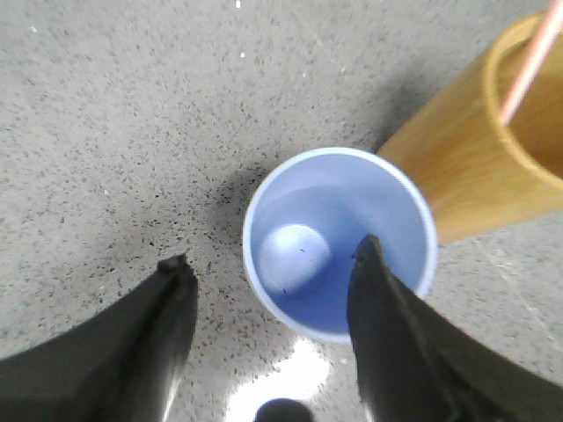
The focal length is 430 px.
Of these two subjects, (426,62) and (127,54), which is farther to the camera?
(426,62)

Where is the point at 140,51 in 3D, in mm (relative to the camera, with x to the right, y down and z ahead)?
(-96, -95, 294)

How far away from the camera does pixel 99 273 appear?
25.5 centimetres

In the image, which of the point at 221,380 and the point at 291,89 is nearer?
the point at 221,380

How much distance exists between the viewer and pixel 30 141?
268mm

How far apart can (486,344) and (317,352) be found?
0.363 feet

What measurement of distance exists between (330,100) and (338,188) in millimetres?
110

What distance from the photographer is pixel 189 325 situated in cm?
11.5

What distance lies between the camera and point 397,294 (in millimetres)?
97

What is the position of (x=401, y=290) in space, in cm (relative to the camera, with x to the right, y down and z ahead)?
(2.7, 2.3, 9.9)

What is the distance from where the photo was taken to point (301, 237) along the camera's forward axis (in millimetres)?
275

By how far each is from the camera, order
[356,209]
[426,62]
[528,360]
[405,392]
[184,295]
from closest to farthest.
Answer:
1. [405,392]
2. [184,295]
3. [356,209]
4. [528,360]
5. [426,62]

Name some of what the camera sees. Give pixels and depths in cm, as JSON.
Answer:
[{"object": "cup", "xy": [308, 212], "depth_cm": 25.7}]

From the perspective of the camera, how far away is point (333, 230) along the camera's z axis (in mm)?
261

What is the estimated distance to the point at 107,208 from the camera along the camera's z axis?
0.265m

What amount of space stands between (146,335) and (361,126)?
0.247m

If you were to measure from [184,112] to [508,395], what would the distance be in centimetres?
25.8

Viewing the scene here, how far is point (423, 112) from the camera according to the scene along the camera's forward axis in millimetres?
221
